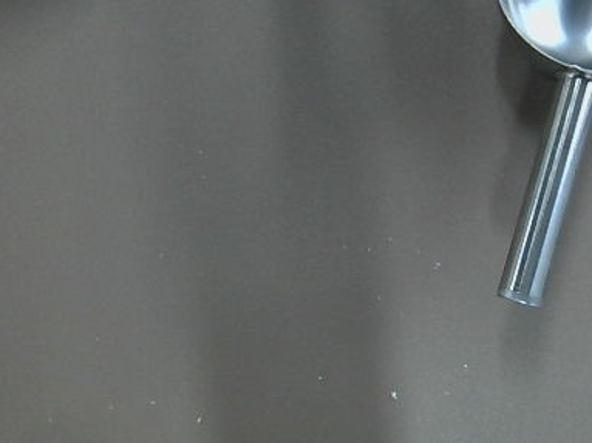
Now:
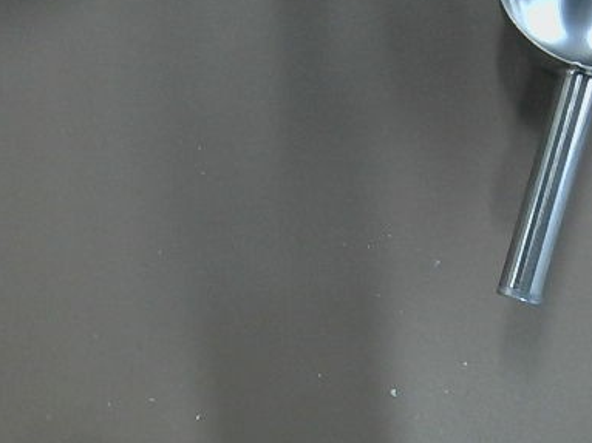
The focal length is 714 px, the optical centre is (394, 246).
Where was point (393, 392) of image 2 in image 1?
[394, 395]
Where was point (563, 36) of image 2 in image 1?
[562, 39]
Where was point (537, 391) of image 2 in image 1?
[537, 393]
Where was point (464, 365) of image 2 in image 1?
[464, 367]
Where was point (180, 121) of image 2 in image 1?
[180, 124]
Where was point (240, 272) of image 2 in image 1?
[240, 275]
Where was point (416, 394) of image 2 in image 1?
[417, 396]
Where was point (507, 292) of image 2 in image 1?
[507, 295]
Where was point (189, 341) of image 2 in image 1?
[190, 344]
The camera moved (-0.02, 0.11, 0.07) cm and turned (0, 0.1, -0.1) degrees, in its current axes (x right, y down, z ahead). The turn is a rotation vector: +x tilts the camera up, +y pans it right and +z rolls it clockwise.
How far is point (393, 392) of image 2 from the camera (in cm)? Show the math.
Same point in image 1: (394, 395)
Lens distortion: small
Corrected for the turn = (394, 395) rotated by (0, -0.1, 0.1) degrees = (392, 395)
Parallax in y = 395 - 392 = 3 px, too small to triangulate
Estimated depth ≈ 34.3 cm
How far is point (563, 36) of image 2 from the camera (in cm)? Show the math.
Same point in image 1: (562, 39)
Lens distortion: small
Corrected for the turn = (562, 39) rotated by (0, -0.1, 0.1) degrees = (561, 39)
Parallax in y = 39 - 36 = 3 px, too small to triangulate
Estimated depth ≈ 30.4 cm
